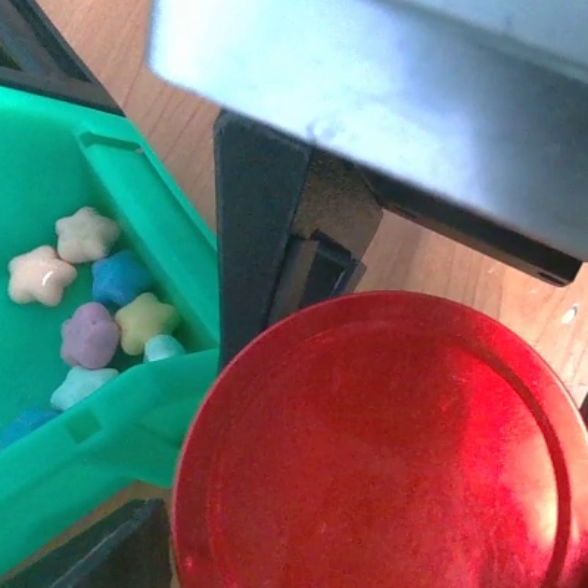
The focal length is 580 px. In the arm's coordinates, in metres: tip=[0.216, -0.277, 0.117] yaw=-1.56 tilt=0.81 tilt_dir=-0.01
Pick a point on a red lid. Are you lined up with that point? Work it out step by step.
Red lid: pixel (386, 495)
Going straight down, the gripper lands at: (374, 536)
Error right in the picture ≈ 0.001 m
Error up in the picture ≈ 0.005 m
Picture right, in the arm's axes = (cos(yaw), sin(yaw)) = (cos(-1.56), sin(-1.56)) = (0.011, -1.000)
Picture up, in the arm's axes = (-sin(yaw), cos(yaw)) = (1.000, 0.011)
Move = error right × picture right + error up × picture up = 0.001 × (0.011, -1.000) + 0.005 × (1.000, 0.011) = (0.005, -0.001) m
New position = tip + move = (0.216, -0.277) + (0.005, -0.001) = (0.221, -0.278) m
Distance to move = √(0.005² + (-0.001)²) = 0.005 m
Lined up (within 0.02 m)? 0.005 < 0.02, so yes
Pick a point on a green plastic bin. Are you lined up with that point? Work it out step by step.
Green plastic bin: pixel (0, 159)
Going straight down, the gripper lands at: (374, 536)
Error right in the picture ≈ -0.121 m
Error up in the picture ≈ 0.116 m
Picture right, in the arm's axes = (cos(yaw), sin(yaw)) = (cos(-1.56), sin(-1.56)) = (0.011, -1.000)
Picture up, in the arm's axes = (-sin(yaw), cos(yaw)) = (1.000, 0.011)
Move = error right × picture right + error up × picture up = -0.121 × (0.011, -1.000) + 0.116 × (1.000, 0.011) = (0.115, 0.122) m
New position = tip + move = (0.216, -0.277) + (0.115, 0.122) = (0.331, -0.155) m
Distance to move = √(0.115² + 0.122²) = 0.168 m
Lined up (within 0.02 m)? 0.168 ≥ 0.02, so no
